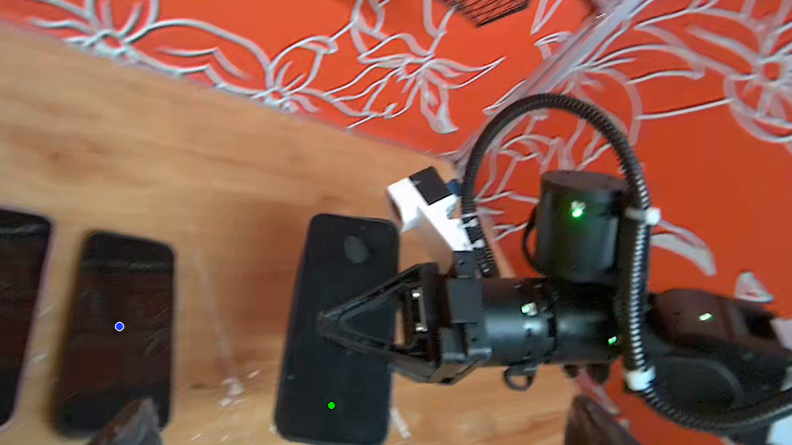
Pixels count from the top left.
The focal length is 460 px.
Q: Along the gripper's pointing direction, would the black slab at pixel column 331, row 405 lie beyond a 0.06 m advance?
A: Yes
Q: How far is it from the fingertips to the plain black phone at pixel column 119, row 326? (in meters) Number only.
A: 0.313
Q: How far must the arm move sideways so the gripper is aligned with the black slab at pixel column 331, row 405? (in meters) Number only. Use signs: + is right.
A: -0.012
